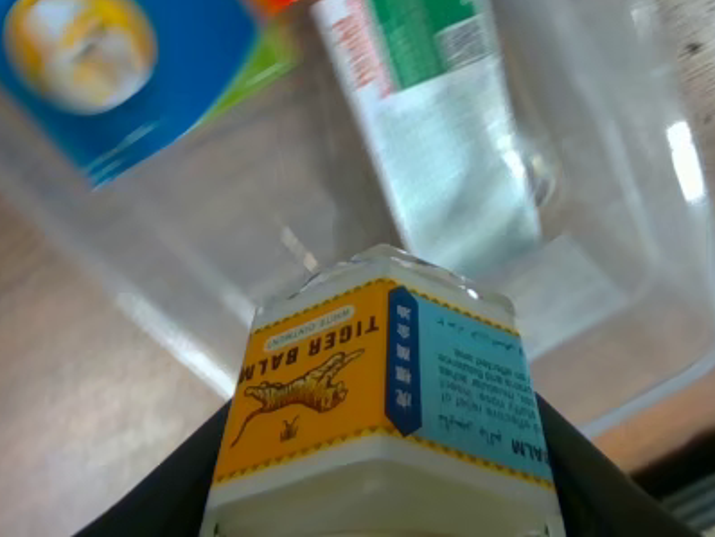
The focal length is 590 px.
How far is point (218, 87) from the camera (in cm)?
12.7
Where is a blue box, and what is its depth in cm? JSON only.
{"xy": [85, 15], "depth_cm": 11.6}
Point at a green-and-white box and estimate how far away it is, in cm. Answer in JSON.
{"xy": [426, 105], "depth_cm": 20.1}
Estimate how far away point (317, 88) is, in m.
0.220
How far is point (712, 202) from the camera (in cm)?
27.9
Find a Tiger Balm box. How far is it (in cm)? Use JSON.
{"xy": [381, 385], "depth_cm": 6.3}
